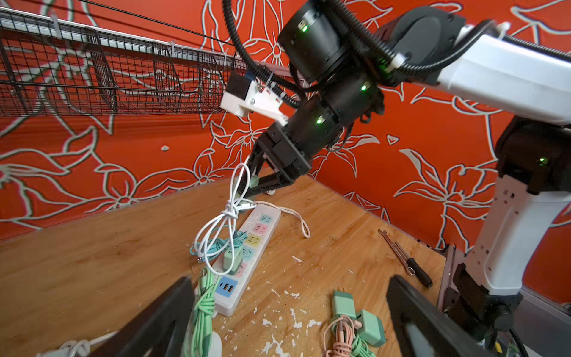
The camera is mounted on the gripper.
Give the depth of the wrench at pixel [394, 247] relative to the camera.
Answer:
609 millimeters
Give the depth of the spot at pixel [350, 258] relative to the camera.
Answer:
548 millimeters
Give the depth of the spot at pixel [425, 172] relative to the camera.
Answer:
688 millimeters
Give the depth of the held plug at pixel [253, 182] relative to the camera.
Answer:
263 millimeters
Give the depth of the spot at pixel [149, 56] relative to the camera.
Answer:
477 millimeters
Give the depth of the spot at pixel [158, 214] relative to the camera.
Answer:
554 millimeters
